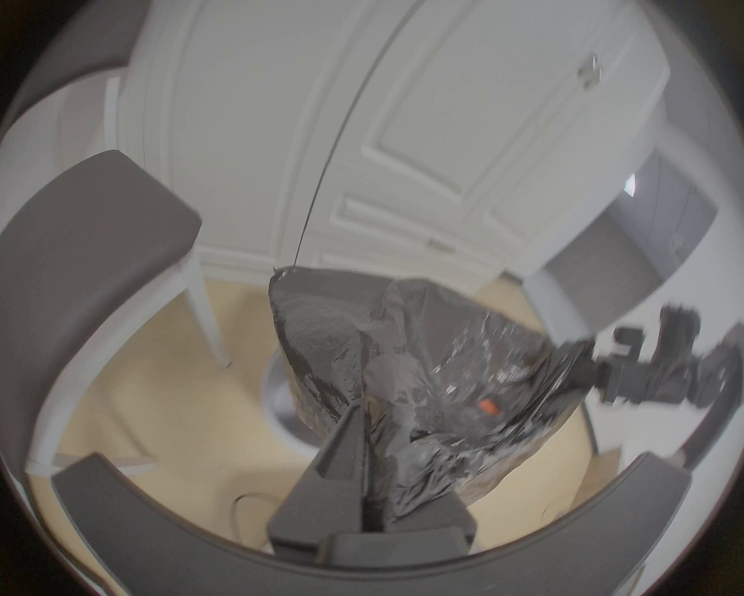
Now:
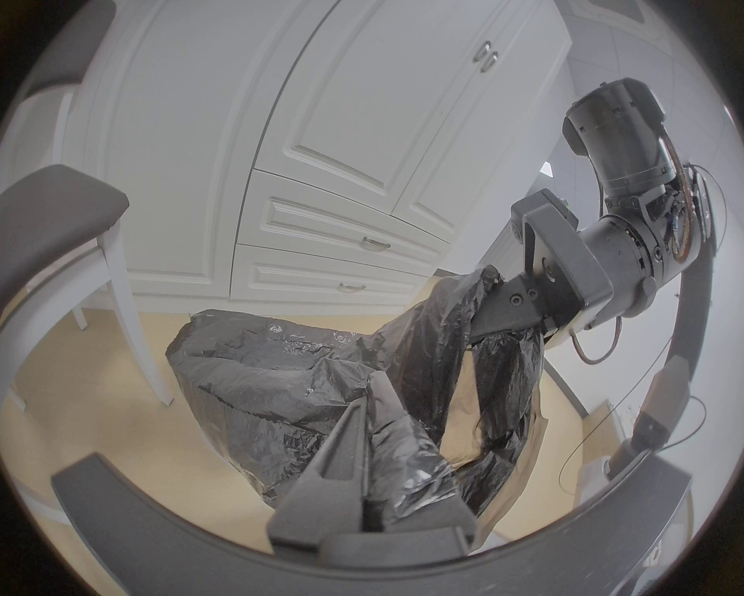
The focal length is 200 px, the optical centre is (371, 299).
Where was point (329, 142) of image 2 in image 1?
[411, 143]
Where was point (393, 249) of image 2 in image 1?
[457, 255]
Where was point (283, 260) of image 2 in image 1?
[347, 251]
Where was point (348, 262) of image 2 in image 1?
[409, 260]
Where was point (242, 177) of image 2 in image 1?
[316, 171]
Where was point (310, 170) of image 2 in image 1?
[388, 170]
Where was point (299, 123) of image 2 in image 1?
[381, 120]
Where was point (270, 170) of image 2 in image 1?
[347, 165]
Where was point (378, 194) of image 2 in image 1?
[453, 201]
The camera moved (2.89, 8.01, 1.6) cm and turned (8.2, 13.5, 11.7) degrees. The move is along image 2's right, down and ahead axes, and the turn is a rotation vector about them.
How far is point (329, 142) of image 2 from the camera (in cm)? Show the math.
In image 1: (411, 143)
Lens distortion: too large to triangulate
Estimated depth ≈ 37.3 cm
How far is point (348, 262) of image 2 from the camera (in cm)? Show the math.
In image 1: (409, 260)
Lens distortion: small
With the camera's turn undone = (409, 260) rotated by (-8.2, -13.5, -11.7) degrees = (356, 287)
Shift in y = 287 − 262 = 25 px
Pixels from centre = 287 − 299 = -12 px
Depth = (focal length × move down − pixels from centre × move ahead) ÷ shift = (200 × 8.01 − (-12) × 1.6) ÷ 25 = (1602 − (-19.2)) ÷ 25 = 1621.2 ÷ 25 = 64.8 cm
